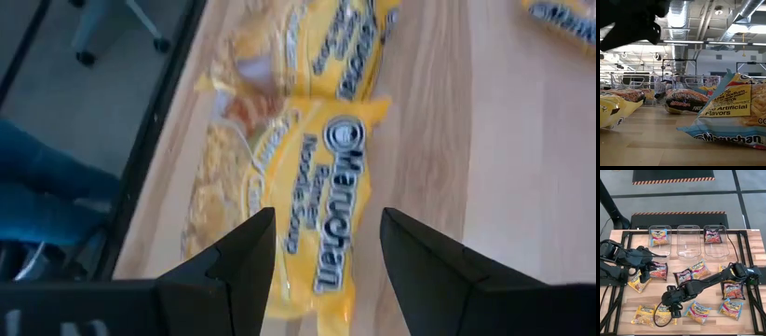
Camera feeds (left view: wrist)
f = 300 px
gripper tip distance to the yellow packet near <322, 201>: 2.5 inches
